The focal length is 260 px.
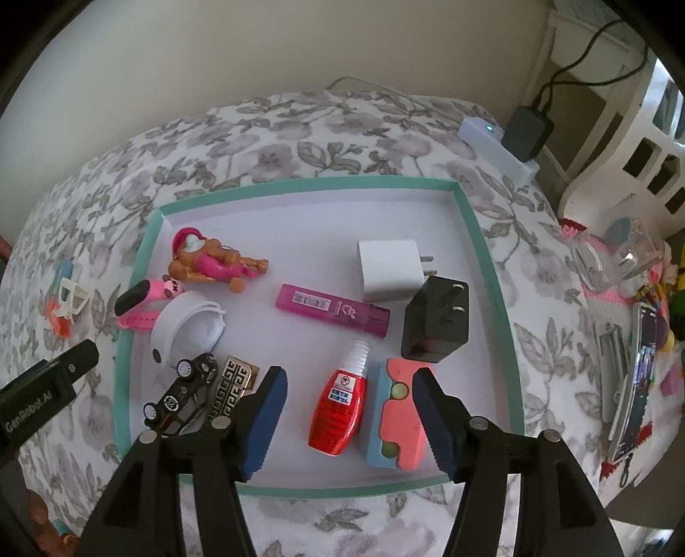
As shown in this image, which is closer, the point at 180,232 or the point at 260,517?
the point at 260,517

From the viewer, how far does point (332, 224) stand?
0.22 metres

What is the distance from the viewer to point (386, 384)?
0.15 m

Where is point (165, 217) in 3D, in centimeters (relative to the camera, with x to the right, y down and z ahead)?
(-18.0, -8.4, 20.7)

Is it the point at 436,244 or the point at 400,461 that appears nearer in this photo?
the point at 400,461

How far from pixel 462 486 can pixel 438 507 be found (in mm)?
23

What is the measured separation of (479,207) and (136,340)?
34.4 cm

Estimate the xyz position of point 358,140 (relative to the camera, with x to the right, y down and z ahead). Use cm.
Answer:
(1.3, -19.0, 26.8)

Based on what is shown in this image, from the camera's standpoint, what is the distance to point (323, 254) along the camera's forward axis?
206 millimetres

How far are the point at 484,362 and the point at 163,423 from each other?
0.23 m

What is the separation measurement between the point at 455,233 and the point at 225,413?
0.23 m

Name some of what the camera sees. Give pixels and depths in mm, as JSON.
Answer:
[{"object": "teal-rimmed tray", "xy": [488, 274], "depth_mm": 179}, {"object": "red bottle", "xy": [338, 411], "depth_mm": 143}, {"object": "floral bedspread", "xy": [300, 146], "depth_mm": 263}]

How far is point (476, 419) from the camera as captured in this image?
0.245 feet

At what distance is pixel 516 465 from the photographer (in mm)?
59

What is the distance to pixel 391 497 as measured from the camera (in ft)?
0.46

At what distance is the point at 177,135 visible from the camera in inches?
11.74

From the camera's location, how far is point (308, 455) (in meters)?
0.15
